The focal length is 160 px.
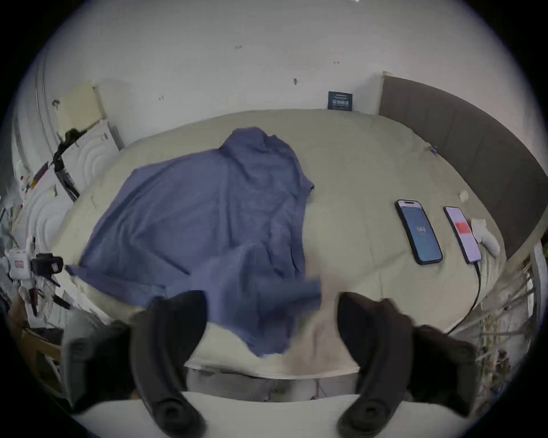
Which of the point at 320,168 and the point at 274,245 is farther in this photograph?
the point at 320,168

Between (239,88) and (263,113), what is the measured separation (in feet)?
0.931

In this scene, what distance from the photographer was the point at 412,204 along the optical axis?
10.75 inches

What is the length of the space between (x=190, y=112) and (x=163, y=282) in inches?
48.10

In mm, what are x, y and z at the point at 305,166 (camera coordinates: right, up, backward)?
(77, 130, -380)

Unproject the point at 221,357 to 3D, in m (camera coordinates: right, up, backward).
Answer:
(-0.069, -0.182, -0.154)

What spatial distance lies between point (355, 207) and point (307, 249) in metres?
0.133

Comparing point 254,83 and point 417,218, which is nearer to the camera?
point 417,218

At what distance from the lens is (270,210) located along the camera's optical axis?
29.4 centimetres

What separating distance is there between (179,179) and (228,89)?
0.882 meters

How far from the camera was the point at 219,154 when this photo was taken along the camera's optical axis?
0.440m

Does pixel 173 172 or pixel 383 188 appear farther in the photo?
pixel 173 172

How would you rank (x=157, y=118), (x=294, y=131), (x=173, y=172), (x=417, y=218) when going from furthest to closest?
(x=157, y=118)
(x=294, y=131)
(x=173, y=172)
(x=417, y=218)

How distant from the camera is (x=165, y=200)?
0.342 meters

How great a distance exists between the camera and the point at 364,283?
7.86 inches

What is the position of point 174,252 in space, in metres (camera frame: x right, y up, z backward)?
(-0.180, -0.061, -0.254)

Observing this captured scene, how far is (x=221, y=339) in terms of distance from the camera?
172 mm

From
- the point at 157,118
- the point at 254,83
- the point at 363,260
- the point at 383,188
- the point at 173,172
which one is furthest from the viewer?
the point at 157,118

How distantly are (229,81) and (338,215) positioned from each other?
1.116 m

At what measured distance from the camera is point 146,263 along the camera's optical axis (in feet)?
0.783

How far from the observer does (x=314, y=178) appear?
34.7cm

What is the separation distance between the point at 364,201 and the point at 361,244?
0.344ft

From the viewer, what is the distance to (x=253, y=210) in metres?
0.301
